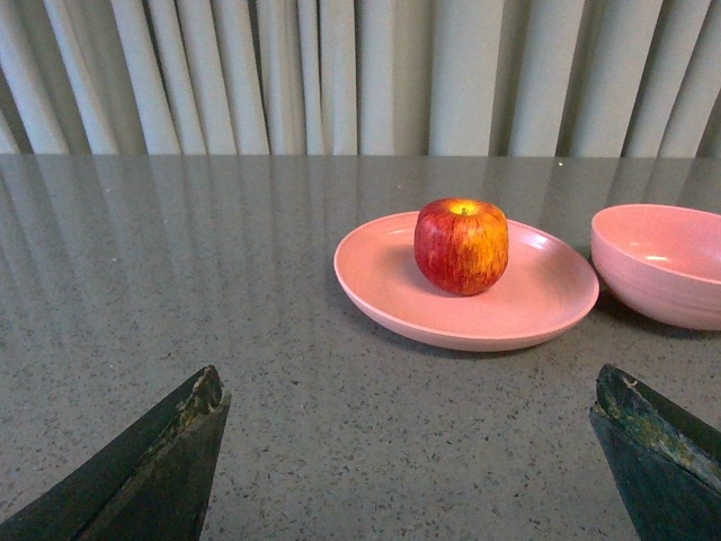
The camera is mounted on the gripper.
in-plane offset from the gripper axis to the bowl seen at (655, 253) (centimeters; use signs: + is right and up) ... [+24.1, -10.2]
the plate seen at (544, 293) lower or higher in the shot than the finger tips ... higher
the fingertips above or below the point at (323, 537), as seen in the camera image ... above
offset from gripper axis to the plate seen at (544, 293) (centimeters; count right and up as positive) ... [+13.2, -11.3]
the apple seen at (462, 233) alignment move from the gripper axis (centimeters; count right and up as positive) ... [+6.0, -5.7]
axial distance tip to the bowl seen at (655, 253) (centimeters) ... 26.0
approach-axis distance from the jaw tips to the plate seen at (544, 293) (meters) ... 0.213
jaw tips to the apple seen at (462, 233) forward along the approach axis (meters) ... 0.200
